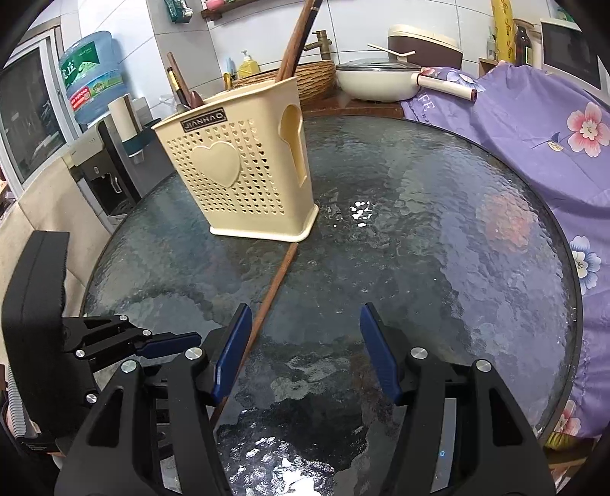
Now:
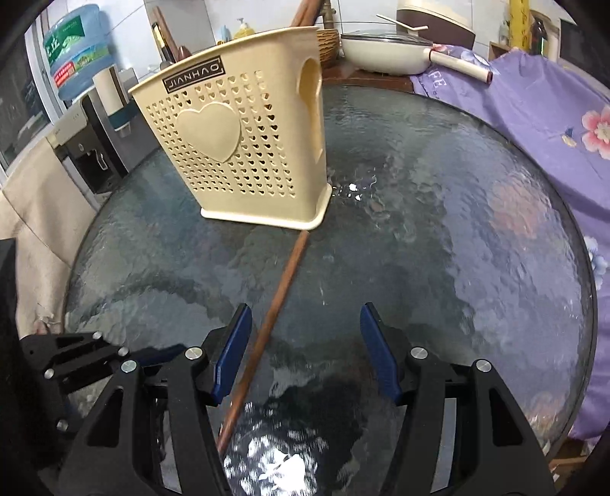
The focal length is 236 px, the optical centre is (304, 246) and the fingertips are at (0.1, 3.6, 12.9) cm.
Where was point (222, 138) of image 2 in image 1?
[226, 169]
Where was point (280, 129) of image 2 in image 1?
[269, 162]
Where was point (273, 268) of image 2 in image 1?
[267, 275]
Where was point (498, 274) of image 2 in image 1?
[490, 281]
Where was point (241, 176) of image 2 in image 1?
[242, 198]
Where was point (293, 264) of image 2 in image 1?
[283, 271]
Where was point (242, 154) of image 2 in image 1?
[242, 181]
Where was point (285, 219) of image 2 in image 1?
[277, 233]
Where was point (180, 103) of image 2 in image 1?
[194, 141]
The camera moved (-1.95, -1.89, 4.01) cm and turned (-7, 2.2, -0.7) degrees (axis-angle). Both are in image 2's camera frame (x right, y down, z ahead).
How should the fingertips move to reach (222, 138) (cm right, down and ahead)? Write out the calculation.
In image 1: (226, 169)
Lens distortion: too large to triangulate
Depth ≈ 14.4 cm
Right of the camera ≈ -5.7 cm
Down from the camera ≈ -7.5 cm
From the fingertips = (right, down, depth) - fingertips = (-5.7, -7.5, 14.4) - (0.1, 3.6, 12.9) = (-5.8, -11.1, 1.5) cm
Would the fingertips close on that exact spot? no
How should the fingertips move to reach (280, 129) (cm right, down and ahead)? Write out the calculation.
In image 1: (269, 162)
Lens distortion: small
Corrected for the turn = (269, 162) rotated by (7, -2.2, 0.7) degrees = (259, 127)
Parallax in x = 259 - 280 = -21 px
Pixels from centre = 259 - 304 = -45 px
Depth = (focal length · move right - pixels from centre · move ahead) / parallax = (236 · (-1.95) - (-45) · 4.01) / (-21) = (-460.2 - (-180.45)) / (-21) = -279.75 / (-21) = 13.3 cm
Right of the camera ≈ -1.5 cm
Down from the camera ≈ -7.2 cm
From the fingertips = (right, down, depth) - fingertips = (-1.5, -7.2, 13.3) - (0.1, 3.6, 12.9) = (-1.6, -10.8, 0.4) cm
Would the fingertips close on that exact spot? no
